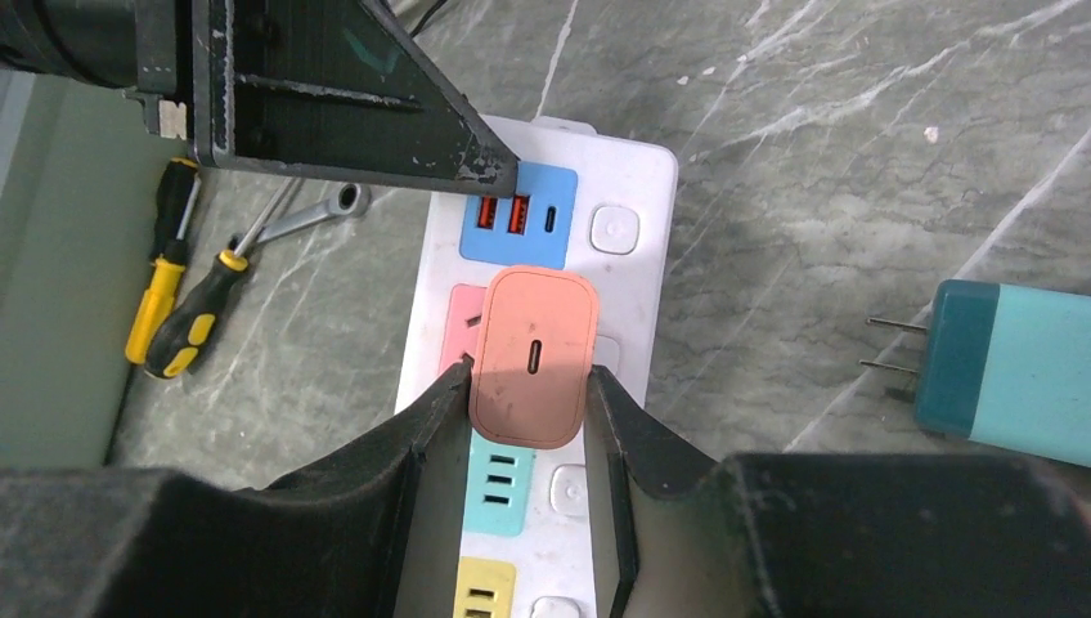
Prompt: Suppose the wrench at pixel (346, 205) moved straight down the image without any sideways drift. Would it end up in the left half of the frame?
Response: Yes

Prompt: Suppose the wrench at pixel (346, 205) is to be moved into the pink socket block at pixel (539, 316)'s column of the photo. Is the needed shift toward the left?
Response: No

